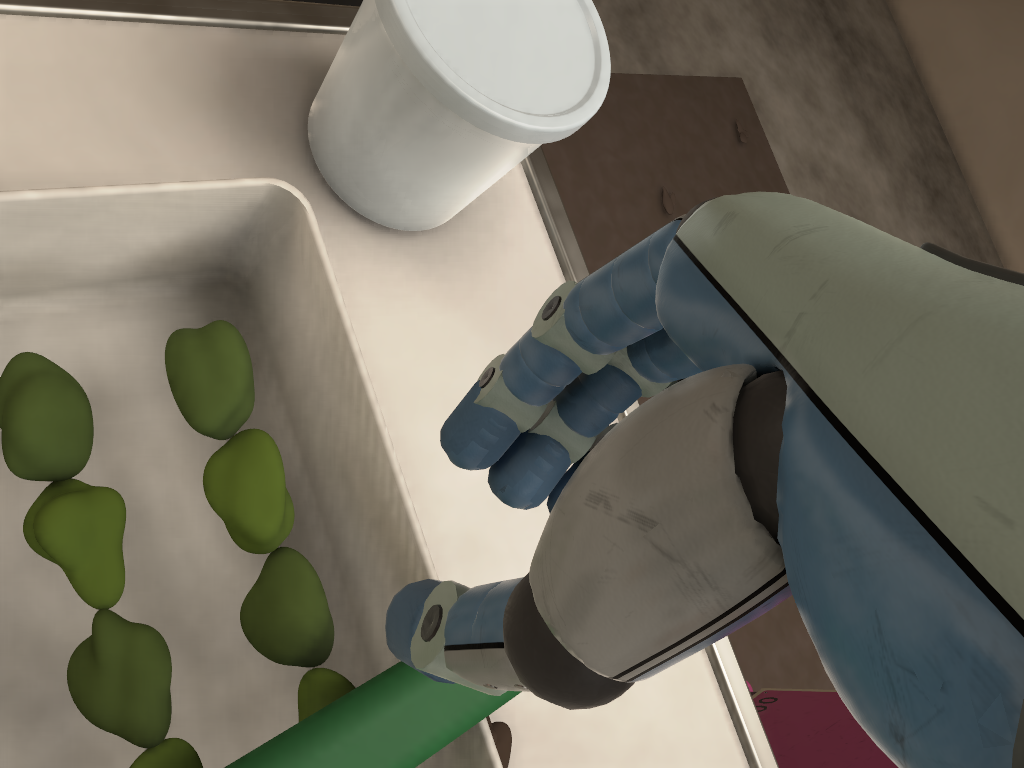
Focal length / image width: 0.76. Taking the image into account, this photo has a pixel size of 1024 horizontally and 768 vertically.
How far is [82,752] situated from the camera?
0.725 feet

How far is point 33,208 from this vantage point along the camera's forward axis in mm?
197

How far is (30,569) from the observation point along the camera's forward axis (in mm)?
227

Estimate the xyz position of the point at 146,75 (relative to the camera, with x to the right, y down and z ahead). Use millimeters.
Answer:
(-137, -116, 295)

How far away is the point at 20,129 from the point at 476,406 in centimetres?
21.1

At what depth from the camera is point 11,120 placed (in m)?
0.264

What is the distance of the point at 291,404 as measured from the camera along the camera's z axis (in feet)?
0.894

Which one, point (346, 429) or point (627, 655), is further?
point (346, 429)

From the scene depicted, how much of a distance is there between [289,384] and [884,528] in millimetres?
236

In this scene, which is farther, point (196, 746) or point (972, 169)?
point (972, 169)

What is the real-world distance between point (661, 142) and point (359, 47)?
4.988 feet

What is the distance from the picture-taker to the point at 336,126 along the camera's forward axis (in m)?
0.299

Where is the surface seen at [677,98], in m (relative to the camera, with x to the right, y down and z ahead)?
(0.372, -0.641, 1.769)

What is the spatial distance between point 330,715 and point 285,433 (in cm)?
11.8

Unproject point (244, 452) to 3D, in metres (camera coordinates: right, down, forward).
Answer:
(-0.073, 0.019, 0.215)

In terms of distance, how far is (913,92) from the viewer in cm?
249.5

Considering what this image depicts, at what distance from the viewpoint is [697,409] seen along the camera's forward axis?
79 mm

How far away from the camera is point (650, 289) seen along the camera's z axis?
0.411 ft

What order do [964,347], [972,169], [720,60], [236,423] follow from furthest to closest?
[972,169], [720,60], [236,423], [964,347]

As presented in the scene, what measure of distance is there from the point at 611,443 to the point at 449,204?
247 mm

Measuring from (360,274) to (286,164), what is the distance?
0.053 meters

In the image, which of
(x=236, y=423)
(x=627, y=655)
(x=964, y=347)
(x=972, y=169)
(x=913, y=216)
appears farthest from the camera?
(x=972, y=169)

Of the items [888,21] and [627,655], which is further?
[888,21]
